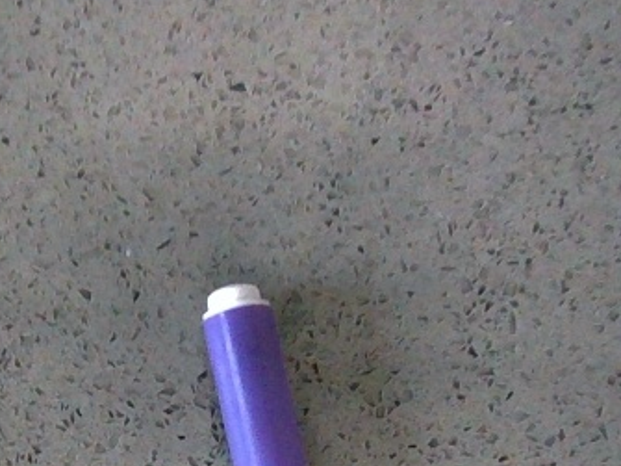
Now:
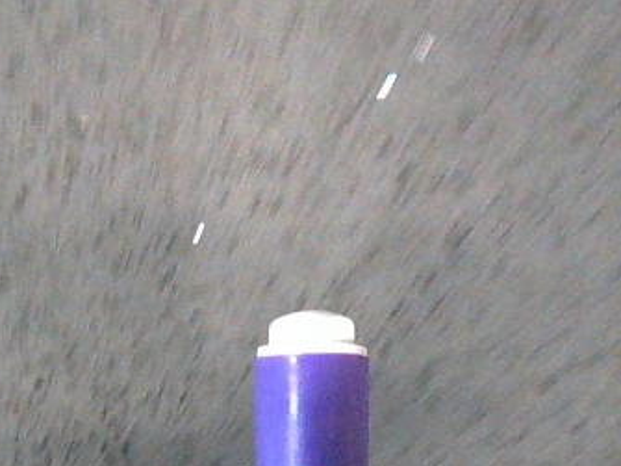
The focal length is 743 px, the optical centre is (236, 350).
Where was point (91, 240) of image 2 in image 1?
[267, 187]
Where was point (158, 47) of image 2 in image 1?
[303, 2]
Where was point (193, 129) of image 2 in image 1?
[344, 77]
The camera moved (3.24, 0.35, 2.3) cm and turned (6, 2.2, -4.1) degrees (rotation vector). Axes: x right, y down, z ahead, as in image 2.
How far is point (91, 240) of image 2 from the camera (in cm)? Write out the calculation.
In image 1: (267, 187)
Lens distortion: small
With the camera's turn undone = (267, 187) rotated by (-6, -2.2, 4.1) degrees = (247, 269)
Disparity in x = 247 - 91 = 156 px
Pixels from centre = 247 - 236 = 11 px
Depth = (focal length * move right - pixels from centre * move ahead) / disparity = (743 * 3.24 - 11 * 2.3) / 156 = (2407.32 - 25.3) / 156 = 2382.02 / 156 = 15.3 cm
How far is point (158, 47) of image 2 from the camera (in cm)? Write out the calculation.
In image 1: (303, 2)
Lens distortion: small
With the camera's turn undone = (303, 2) rotated by (-6, -2.2, 4.1) degrees = (293, 98)
Disparity in x = 293 - 158 = 135 px
Pixels from centre = 293 - 236 = 57 px
Depth = (focal length * move right - pixels from centre * move ahead) / disparity = (743 * 3.24 - 57 * 2.3) / 135 = (2407.32 - 131.1) / 135 = 2276.22 / 135 = 16.9 cm
